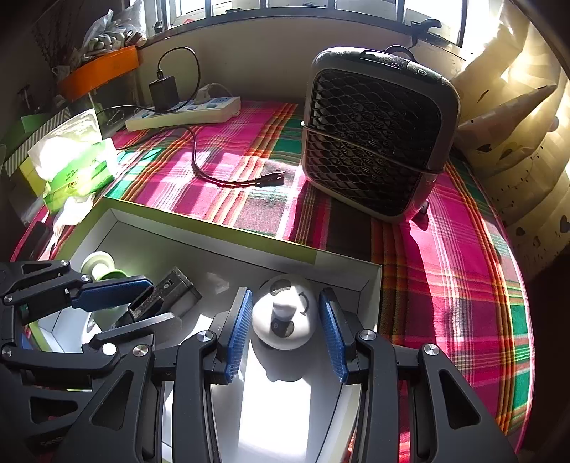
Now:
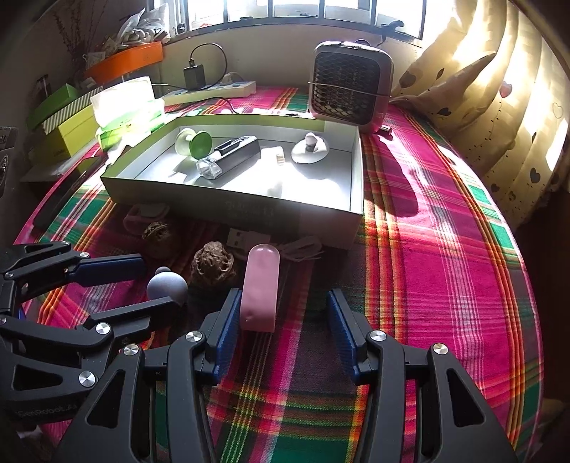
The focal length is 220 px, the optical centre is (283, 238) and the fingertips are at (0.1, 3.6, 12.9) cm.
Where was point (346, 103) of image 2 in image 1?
[365, 176]
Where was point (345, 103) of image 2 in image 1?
[364, 175]
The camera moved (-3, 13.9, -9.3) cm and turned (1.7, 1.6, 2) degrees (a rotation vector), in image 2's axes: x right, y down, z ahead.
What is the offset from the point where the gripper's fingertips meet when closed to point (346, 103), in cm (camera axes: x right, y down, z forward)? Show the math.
Match in image 1: (365, 176)
Lens distortion: too large to triangulate
Depth by eye ≈ 24.8 cm
Right of the camera ≈ 8.6 cm
Down from the camera ≈ -18.3 cm
From the fingertips = (right, down, depth) − fingertips = (8.6, -18.3, 24.8) − (0.1, 3.6, 12.9) = (8.5, -21.9, 11.9) cm
If I closed now, would that point be between the fingertips? no
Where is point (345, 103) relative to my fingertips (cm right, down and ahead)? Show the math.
Match in image 1: (364, 175)
Lens distortion: too large to triangulate
Depth by eye ≈ 24.8 cm
Right of the camera ≈ 8.4 cm
Down from the camera ≈ -18.4 cm
From the fingertips = (right, down, depth) − fingertips = (8.4, -18.4, 24.8) − (0.1, 3.6, 12.9) = (8.3, -22.0, 11.9) cm
If I closed now, would that point be between the fingertips? no
